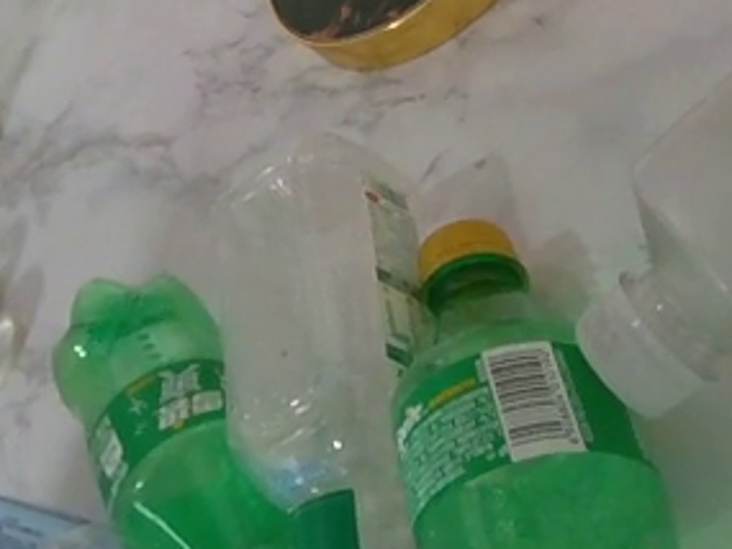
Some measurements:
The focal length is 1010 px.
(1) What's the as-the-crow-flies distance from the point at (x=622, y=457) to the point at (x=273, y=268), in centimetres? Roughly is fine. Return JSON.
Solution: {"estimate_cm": 13}
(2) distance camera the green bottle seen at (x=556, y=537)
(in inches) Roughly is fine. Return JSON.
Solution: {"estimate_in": 9}
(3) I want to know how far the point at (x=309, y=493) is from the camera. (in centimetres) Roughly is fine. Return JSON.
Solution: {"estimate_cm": 28}
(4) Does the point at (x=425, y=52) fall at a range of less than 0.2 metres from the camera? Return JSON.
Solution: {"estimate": false}
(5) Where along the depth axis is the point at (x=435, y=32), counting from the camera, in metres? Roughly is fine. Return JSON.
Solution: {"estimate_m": 0.37}
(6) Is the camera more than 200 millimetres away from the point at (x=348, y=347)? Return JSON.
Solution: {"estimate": true}
